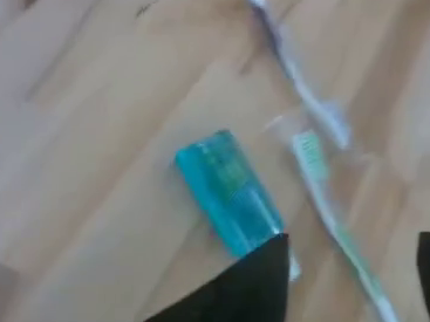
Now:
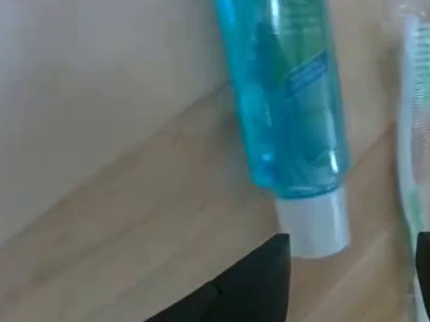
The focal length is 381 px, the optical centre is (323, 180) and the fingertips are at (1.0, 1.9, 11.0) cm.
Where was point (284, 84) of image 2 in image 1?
[232, 203]
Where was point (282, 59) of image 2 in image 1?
[226, 190]
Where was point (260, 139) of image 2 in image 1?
[231, 236]
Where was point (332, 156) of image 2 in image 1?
[274, 229]
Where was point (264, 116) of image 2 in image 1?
[229, 224]
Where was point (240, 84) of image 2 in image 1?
[211, 211]
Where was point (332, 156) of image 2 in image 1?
[274, 229]
